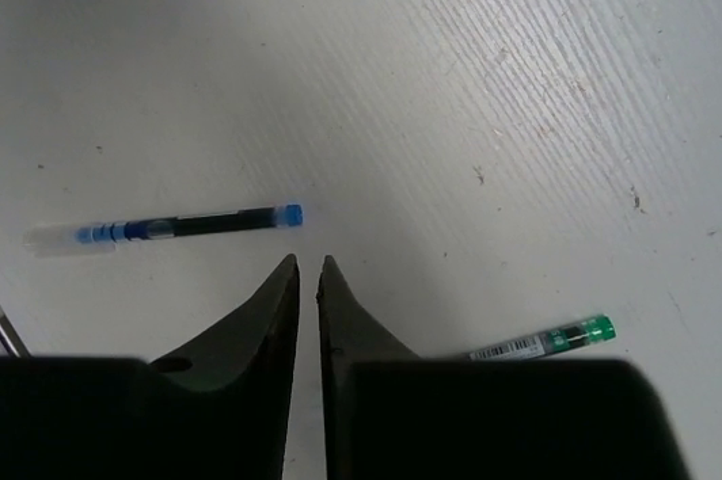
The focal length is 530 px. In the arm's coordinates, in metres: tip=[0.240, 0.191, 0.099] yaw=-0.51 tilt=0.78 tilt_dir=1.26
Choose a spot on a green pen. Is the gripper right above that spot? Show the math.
Green pen: at (548, 343)
Spot straight below the gripper: (356, 222)
Gap right in the picture ≈ 0.081 m
Gap up in the picture ≈ -0.047 m
Picture right, in the arm's axes = (cos(yaw), sin(yaw)) = (cos(-0.51), sin(-0.51)) = (0.873, -0.488)
Picture up, in the arm's axes = (-sin(yaw), cos(yaw)) = (0.488, 0.873)
Move = gap right · picture right + gap up · picture up = 0.081 · (0.873, -0.488) + (-0.047) · (0.488, 0.873) = (0.048, -0.081) m
Target = tip + move = (0.240, 0.191) + (0.048, -0.081) = (0.288, 0.110) m
Distance to move = √(0.048² + (-0.081)²) = 0.094 m
Lined up (within 0.02 m)? 0.094 ≥ 0.02, so no
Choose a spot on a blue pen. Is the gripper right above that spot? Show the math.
Blue pen: at (162, 231)
Spot straight below the gripper: (356, 222)
Gap right in the picture ≈ -0.091 m
Gap up in the picture ≈ -0.006 m
Picture right, in the arm's axes = (cos(yaw), sin(yaw)) = (cos(-0.51), sin(-0.51)) = (0.873, -0.488)
Picture up, in the arm's axes = (-sin(yaw), cos(yaw)) = (0.488, 0.873)
Move = gap right · picture right + gap up · picture up = -0.091 · (0.873, -0.488) + (-0.006) · (0.488, 0.873) = (-0.082, 0.039) m
Target = tip + move = (0.240, 0.191) + (-0.082, 0.039) = (0.158, 0.230) m
Distance to move = √((-0.082)² + 0.039²) = 0.091 m
Lined up (within 0.02 m)? 0.091 ≥ 0.02, so no
